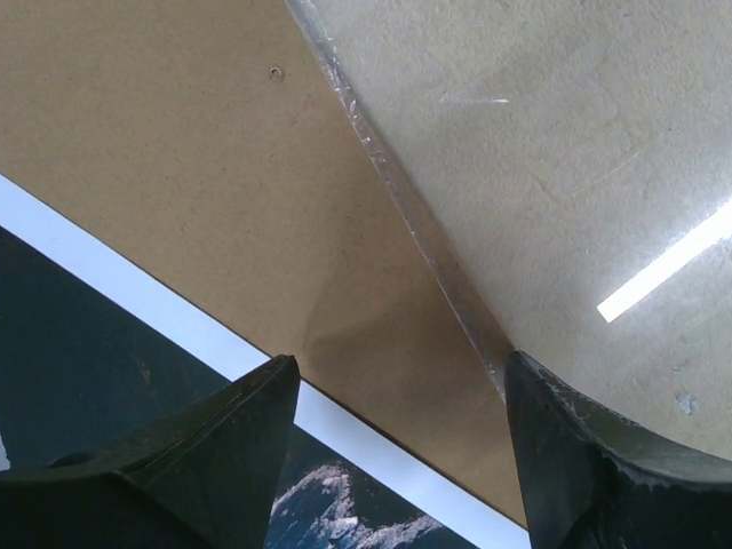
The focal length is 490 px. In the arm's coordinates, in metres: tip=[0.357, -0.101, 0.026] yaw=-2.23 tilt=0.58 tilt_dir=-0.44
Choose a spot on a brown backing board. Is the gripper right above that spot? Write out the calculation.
Brown backing board: at (114, 100)
Going straight down, the gripper lands at: (405, 352)
Gap right in the picture ≈ -0.084 m
Gap up in the picture ≈ 0.076 m
Picture right, in the arm's axes = (cos(yaw), sin(yaw)) = (cos(-2.23), sin(-2.23)) = (-0.612, -0.790)
Picture up, in the arm's axes = (-sin(yaw), cos(yaw)) = (0.790, -0.612)
Move = gap right * picture right + gap up * picture up = -0.084 * (-0.612, -0.790) + 0.076 * (0.790, -0.612) = (0.111, 0.020) m
New position = tip + move = (0.357, -0.101) + (0.111, 0.020) = (0.468, -0.081) m
Distance to move = sqrt(0.111^2 + 0.020^2) = 0.113 m
Lined up (within 0.02 m)? 0.113 >= 0.02, so no
